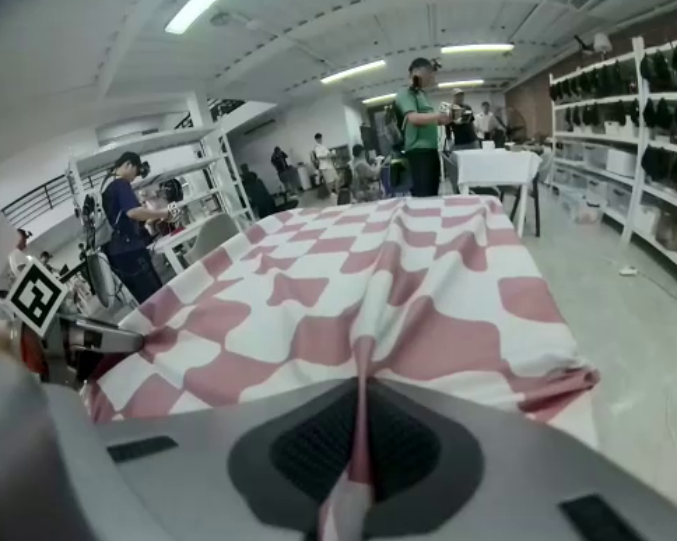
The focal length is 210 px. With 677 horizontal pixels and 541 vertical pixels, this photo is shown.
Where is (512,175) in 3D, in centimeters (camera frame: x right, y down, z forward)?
(132.3, -76.0, 122.3)

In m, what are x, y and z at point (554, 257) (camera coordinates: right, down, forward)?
(1.734, -0.115, 1.185)

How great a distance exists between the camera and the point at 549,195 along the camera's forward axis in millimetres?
2372

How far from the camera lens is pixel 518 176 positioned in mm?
1204

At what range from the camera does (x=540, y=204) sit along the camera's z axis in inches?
82.15

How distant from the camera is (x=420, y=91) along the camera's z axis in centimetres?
143.2

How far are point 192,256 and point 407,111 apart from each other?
79.33 inches

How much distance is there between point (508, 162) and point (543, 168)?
457 millimetres

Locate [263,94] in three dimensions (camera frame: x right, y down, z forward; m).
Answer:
(-1.718, -3.776, 3.739)

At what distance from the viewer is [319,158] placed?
495.5 centimetres

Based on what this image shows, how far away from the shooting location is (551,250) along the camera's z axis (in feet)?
4.13

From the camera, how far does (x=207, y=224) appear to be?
52.10 inches

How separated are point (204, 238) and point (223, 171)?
7.984ft

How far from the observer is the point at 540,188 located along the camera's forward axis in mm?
2716

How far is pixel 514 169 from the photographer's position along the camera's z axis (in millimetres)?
1197
